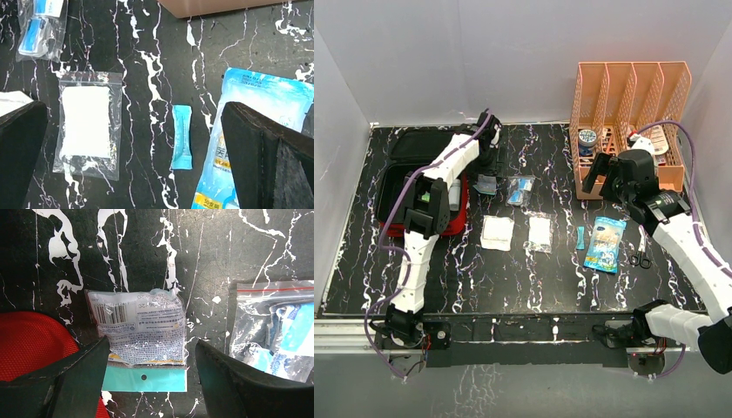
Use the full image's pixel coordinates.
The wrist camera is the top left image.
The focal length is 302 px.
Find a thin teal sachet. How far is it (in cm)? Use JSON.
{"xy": [181, 136], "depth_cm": 34.7}
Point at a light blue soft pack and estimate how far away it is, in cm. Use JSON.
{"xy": [260, 94], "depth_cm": 31.9}
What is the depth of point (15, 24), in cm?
43.7
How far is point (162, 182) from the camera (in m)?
0.36
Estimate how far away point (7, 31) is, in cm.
44.1
